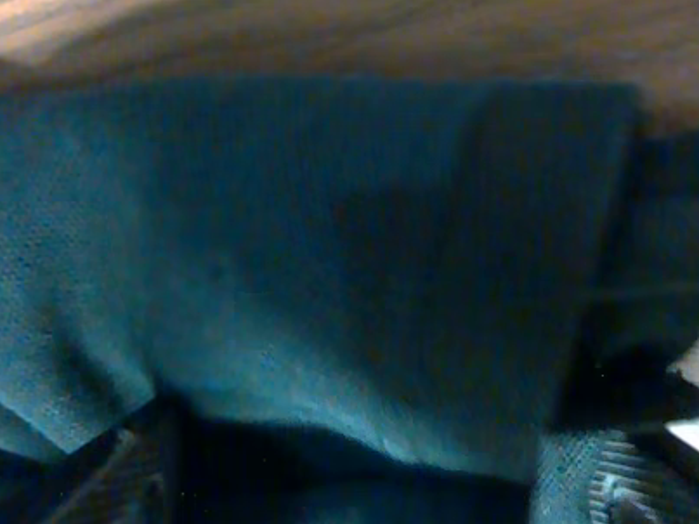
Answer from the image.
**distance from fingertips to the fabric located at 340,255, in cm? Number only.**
4.1

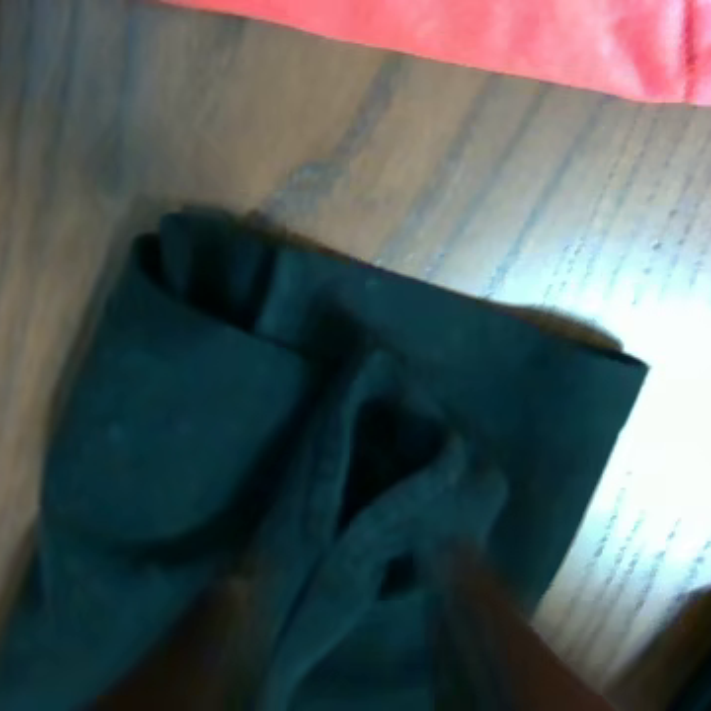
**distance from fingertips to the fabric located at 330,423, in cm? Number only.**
7.0

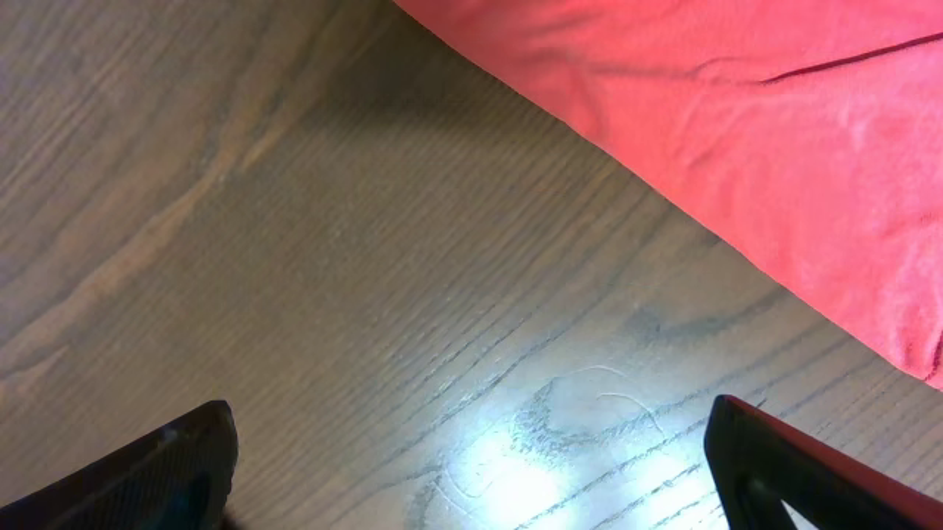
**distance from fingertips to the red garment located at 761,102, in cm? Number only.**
20.5

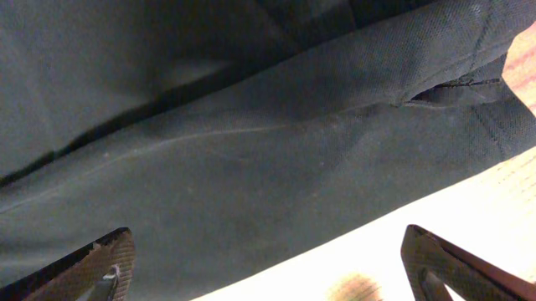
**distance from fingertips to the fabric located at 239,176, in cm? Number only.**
7.7

